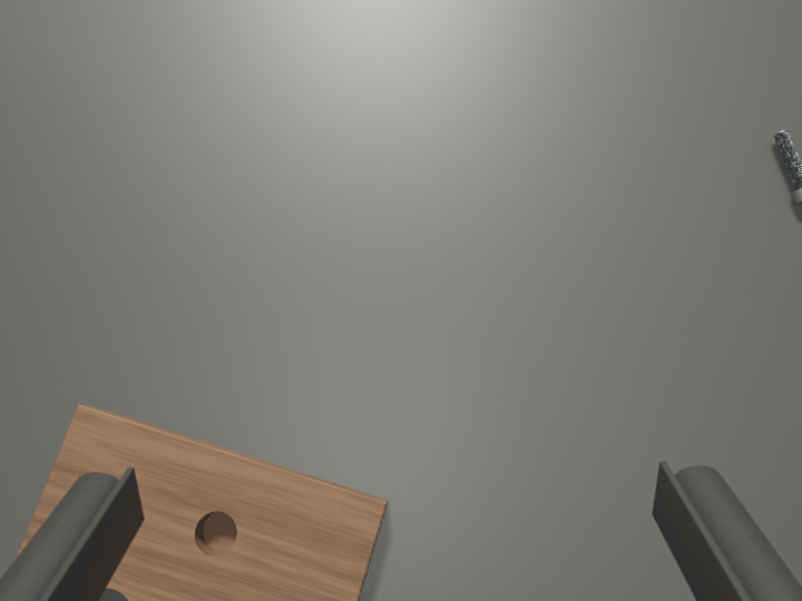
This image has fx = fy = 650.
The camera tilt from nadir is 13 degrees.
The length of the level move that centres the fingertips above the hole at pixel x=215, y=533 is 0.060 m.
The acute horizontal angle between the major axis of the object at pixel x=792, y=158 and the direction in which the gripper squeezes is 77 degrees.
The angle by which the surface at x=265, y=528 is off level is 0 degrees.
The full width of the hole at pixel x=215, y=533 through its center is 0.013 m.
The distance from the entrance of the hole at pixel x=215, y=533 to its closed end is 0.008 m.
